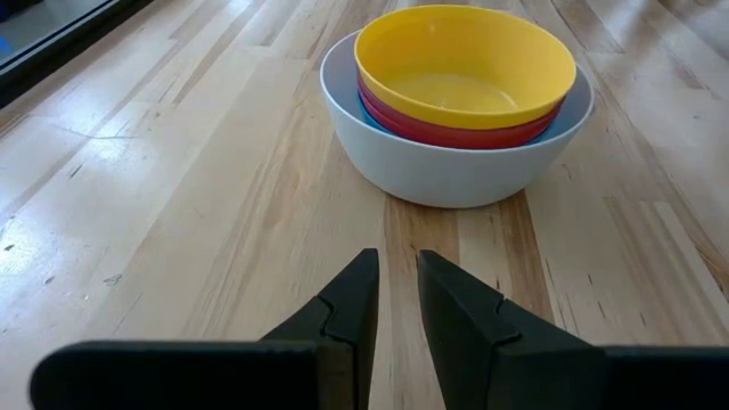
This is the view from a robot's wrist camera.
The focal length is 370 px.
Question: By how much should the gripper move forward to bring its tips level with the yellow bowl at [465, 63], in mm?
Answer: Approx. 177 mm.

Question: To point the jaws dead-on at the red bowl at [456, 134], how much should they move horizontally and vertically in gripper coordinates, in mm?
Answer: Right: 32 mm, up: 28 mm.

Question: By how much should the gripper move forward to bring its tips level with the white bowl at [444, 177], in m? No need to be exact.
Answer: Approx. 0.09 m.

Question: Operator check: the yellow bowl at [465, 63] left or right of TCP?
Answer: Right.

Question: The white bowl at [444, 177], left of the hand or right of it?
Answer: Right.

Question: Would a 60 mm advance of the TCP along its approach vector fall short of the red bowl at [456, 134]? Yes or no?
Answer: Yes.

